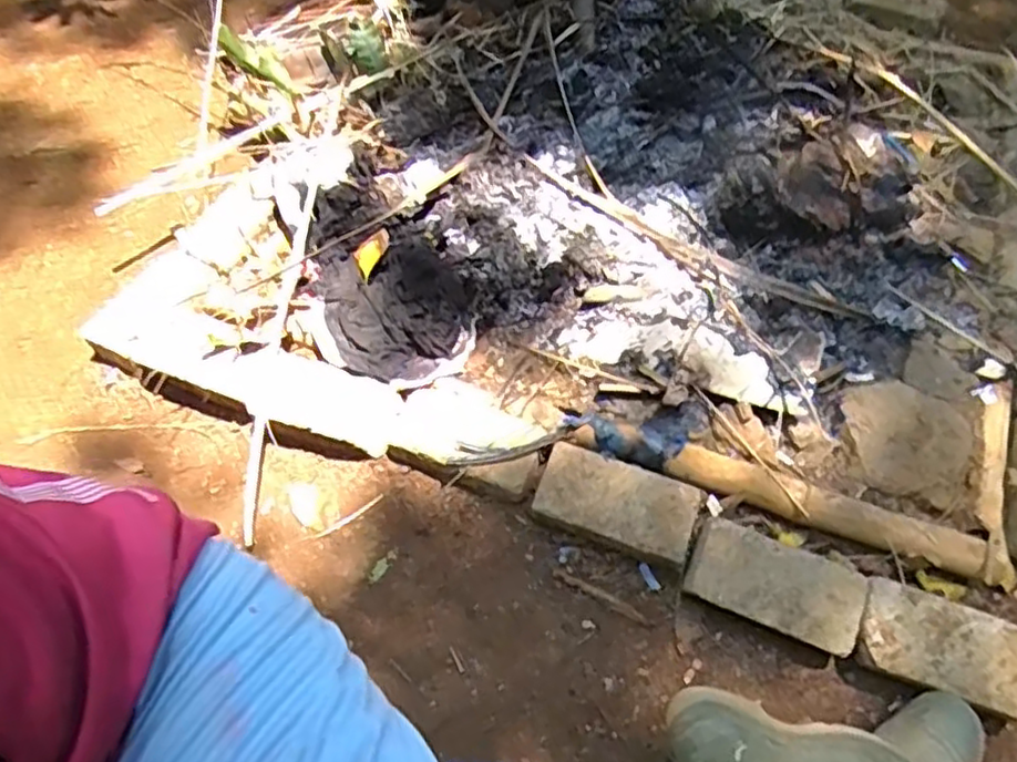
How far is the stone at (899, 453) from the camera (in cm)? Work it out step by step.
Opposite edges: (846, 440), (975, 440)
Real size ≈ 18.3 cm
Apparent size = 975 - 846 = 129 px
Focal length ≈ 760 px
Distance = focal length * real size / apparent size = 760 * 18.3 / 129 = 107.8 cm
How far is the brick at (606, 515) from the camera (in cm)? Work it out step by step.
Opposite edges: (539, 478), (694, 532)
Real size ≈ 22.5 cm
Apparent size = sqrt((694 - 539)^2 + (532 - 478)^2) = 164 px
Distance = focal length * real size / apparent size = 760 * 22.5 / 164 = 104.3 cm
